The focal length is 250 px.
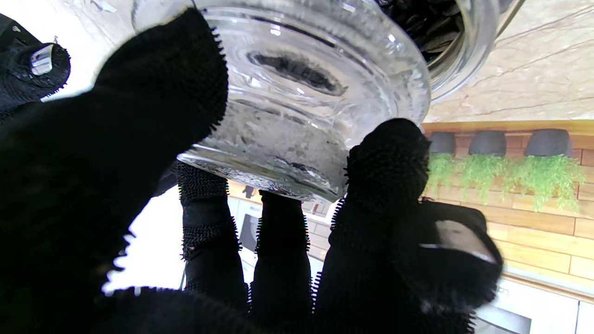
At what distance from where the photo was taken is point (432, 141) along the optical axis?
1.774 feet

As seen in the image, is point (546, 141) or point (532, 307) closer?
point (532, 307)

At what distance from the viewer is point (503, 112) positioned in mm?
341

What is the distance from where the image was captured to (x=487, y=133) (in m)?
0.479

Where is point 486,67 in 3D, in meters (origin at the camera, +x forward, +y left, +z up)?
(0.270, -0.212, 0.117)

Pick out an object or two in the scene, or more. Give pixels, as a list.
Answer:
- lid [301,116]
- jar [431,28]

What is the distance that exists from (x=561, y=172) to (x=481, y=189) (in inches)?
4.19

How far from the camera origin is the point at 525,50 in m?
0.236

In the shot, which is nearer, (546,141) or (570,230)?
(570,230)

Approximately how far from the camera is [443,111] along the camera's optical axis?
1.250 ft

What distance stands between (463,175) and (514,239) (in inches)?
5.24

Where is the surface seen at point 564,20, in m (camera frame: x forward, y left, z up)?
(0.197, -0.221, 0.124)

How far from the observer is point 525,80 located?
27.3 cm

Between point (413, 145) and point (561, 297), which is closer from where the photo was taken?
point (413, 145)

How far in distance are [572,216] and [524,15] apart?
337mm

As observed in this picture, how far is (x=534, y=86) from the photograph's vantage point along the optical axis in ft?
0.909

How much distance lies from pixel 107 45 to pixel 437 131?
663 millimetres

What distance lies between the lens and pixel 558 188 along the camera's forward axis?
1.266 feet
